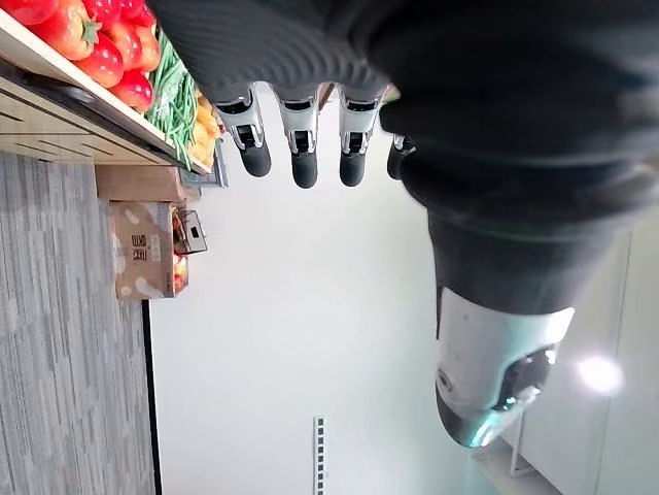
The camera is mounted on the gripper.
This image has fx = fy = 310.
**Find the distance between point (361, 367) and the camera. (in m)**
2.05m.

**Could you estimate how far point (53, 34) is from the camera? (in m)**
0.30m.

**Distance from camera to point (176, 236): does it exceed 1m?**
Yes.

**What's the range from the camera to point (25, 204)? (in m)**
1.00m.

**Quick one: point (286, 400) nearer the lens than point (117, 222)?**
No.

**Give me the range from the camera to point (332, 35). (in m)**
0.07m.

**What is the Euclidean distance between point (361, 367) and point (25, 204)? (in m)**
1.82m.

